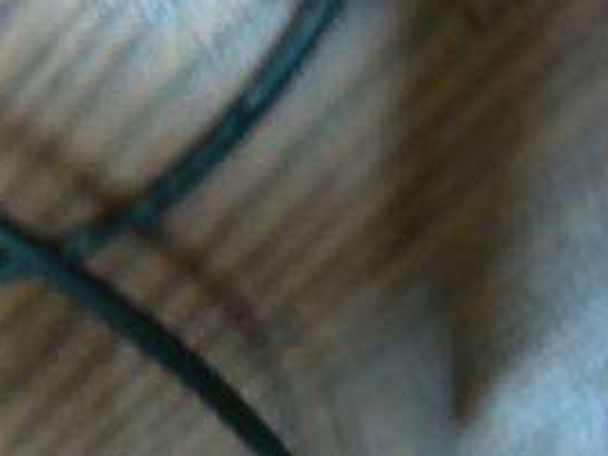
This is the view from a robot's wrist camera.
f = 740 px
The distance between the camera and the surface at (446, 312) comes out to 108 mm.
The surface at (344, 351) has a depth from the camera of 112 mm.
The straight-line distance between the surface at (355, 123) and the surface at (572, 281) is 37 mm.
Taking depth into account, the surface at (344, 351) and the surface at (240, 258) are 21 mm apart.
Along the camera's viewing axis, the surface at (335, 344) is 111 mm out.
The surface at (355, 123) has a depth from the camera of 99 mm.
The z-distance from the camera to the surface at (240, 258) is 107 mm.
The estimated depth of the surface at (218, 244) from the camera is 106 mm.
